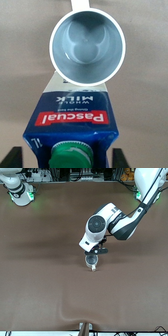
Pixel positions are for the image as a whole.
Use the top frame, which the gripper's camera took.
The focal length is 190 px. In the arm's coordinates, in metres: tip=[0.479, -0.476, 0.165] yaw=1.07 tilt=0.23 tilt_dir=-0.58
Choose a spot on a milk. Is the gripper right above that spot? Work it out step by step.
Milk: pixel (72, 116)
Going straight down, the gripper lands at: (67, 161)
Gap right in the image ≈ 0.006 m
Gap up in the image ≈ 0.041 m
Image right, in the arm's axes = (cos(yaw), sin(yaw)) = (cos(1.07), sin(1.07)) = (0.480, 0.877)
Image up, in the arm's axes = (-sin(yaw), cos(yaw)) = (-0.877, 0.480)
Move = gap right · image right + gap up · image up = 0.006 · (0.480, 0.877) + 0.041 · (-0.877, 0.480) = (-0.033, 0.025) m
Goal = tip + move = (0.479, -0.476) + (-0.033, 0.025) = (0.446, -0.451) m
Length of the move = √((-0.033)² + 0.025²) = 0.041 m
Lined up (within 0.02 m)? 0.041 ≥ 0.02, so no
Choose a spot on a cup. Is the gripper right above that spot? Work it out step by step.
Cup: pixel (88, 47)
Going straight down, the gripper lands at: (67, 161)
Gap right in the image ≈ 0.022 m
Gap up in the image ≈ 0.079 m
Image right, in the arm's axes = (cos(yaw), sin(yaw)) = (cos(1.07), sin(1.07)) = (0.480, 0.877)
Image up, in the arm's axes = (-sin(yaw), cos(yaw)) = (-0.877, 0.480)
Move = gap right · image right + gap up · image up = 0.022 · (0.480, 0.877) + 0.079 · (-0.877, 0.480) = (-0.059, 0.057) m
Goal = tip + move = (0.479, -0.476) + (-0.059, 0.057) = (0.420, -0.419) m
Length of the move = √((-0.059)² + 0.057²) = 0.082 m
Lined up (within 0.02 m)? 0.082 ≥ 0.02, so no
